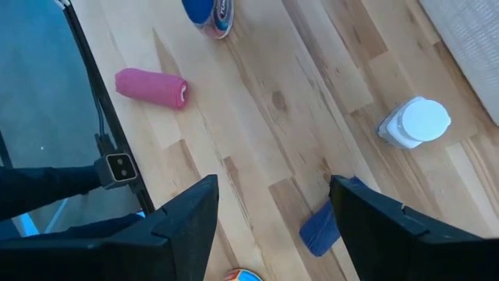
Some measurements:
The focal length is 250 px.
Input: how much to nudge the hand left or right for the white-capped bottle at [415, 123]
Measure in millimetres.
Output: 145 millimetres right.
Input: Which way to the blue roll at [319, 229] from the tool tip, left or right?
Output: Right.
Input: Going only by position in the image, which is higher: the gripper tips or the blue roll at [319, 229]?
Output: The gripper tips.
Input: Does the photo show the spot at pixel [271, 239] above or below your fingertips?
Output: Below.
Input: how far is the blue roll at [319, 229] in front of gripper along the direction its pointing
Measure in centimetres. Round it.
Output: 15 centimetres.
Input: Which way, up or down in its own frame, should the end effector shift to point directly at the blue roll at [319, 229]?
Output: Down.
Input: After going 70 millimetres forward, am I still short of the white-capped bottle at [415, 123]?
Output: Yep.
